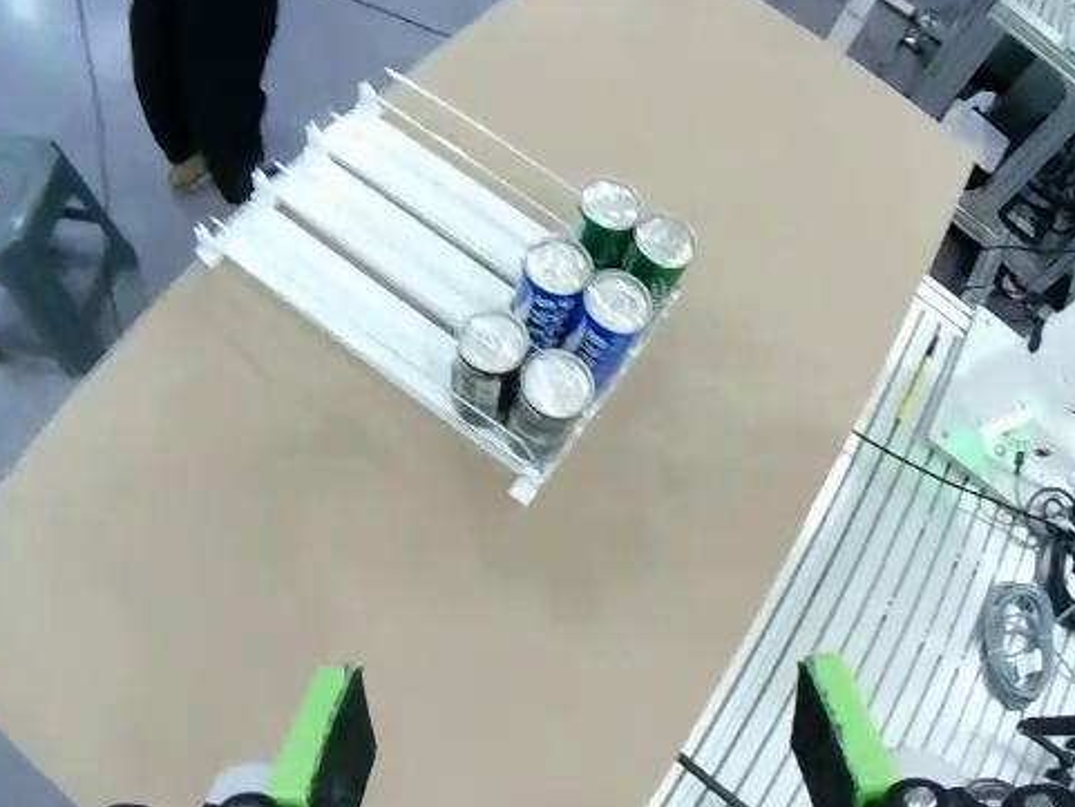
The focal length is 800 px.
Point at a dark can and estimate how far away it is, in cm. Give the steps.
Pixel: (495, 345)
Edge pixels: (454, 361), (517, 373)
Size in pixels = √((517 - 454)² + (373 - 361)²) = 64 px
Physical size ≈ 4.7 cm
Distance = focal length · physical size / size in pixels = 800 · 4.7 / 64 = 58.8 cm
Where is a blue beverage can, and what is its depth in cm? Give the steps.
Pixel: (559, 262)
Edge pixels: (519, 285), (580, 300)
Size in pixels = √((580 - 519)² + (300 - 285)²) = 63 px
Physical size ≈ 4.7 cm
Distance = focal length · physical size / size in pixels = 800 · 4.7 / 63 = 59.7 cm
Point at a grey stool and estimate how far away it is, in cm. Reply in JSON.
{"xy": [7, 193], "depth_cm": 113.2}
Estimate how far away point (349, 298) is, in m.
0.694
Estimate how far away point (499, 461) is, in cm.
67.7
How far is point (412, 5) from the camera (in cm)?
203.1
